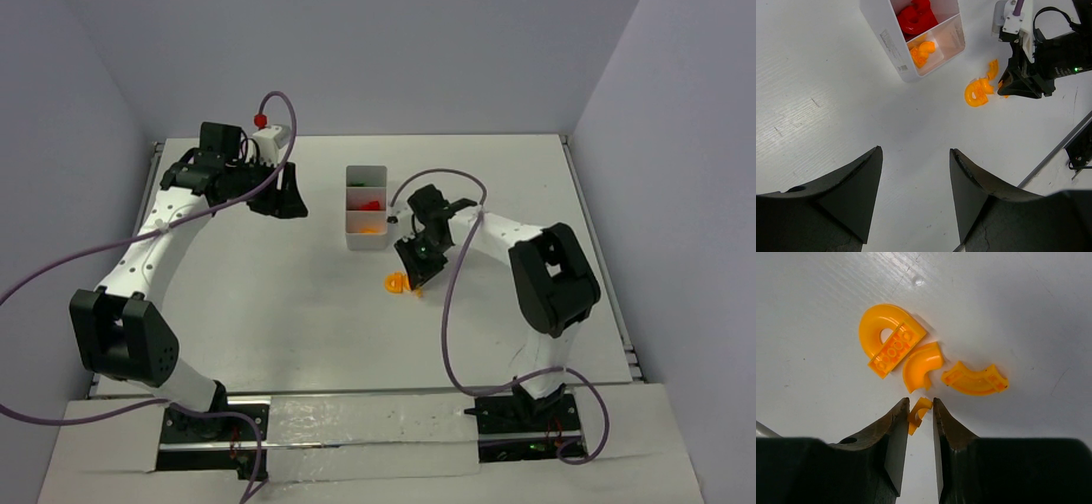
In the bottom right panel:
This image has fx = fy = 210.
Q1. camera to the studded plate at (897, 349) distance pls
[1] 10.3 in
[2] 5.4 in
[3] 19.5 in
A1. 2

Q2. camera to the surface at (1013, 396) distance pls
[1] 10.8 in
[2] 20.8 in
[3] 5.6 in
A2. 3

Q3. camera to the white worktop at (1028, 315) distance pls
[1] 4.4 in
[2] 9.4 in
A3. 1

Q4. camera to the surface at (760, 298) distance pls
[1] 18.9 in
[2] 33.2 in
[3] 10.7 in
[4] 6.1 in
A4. 4

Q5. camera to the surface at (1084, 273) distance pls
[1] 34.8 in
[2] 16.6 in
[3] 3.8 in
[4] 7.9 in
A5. 3

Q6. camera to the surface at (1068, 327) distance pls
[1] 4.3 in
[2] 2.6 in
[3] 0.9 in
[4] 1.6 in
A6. 1

